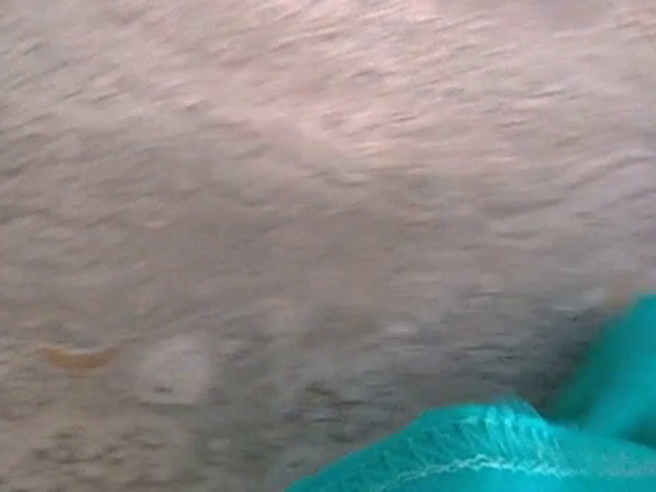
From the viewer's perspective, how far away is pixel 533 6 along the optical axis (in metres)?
0.130

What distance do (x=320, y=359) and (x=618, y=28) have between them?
8.2 cm

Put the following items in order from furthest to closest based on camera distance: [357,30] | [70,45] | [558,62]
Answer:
[558,62] > [357,30] > [70,45]

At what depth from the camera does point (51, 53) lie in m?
0.088

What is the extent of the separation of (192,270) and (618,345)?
0.268 ft

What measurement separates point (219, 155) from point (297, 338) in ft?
0.096

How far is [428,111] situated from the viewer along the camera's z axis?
4.74 inches

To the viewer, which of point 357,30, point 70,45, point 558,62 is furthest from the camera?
point 558,62

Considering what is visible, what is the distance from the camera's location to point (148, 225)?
97mm

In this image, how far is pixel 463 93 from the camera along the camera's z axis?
124 mm

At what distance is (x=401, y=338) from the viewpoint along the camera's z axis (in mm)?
123

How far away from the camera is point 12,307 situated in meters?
0.089

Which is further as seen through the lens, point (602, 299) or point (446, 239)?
point (602, 299)

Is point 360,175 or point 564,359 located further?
point 564,359

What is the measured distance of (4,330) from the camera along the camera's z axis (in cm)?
8.9

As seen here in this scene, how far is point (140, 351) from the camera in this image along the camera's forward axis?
0.324ft

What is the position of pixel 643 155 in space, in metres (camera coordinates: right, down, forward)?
(0.060, -0.017, 0.151)

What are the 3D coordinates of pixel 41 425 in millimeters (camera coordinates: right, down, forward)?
(-36, 23, 93)

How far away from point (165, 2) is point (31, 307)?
0.042m

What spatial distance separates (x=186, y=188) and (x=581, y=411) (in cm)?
7.9

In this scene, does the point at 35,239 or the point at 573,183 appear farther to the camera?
the point at 573,183

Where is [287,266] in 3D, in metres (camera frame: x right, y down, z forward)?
(-0.006, 0.003, 0.110)
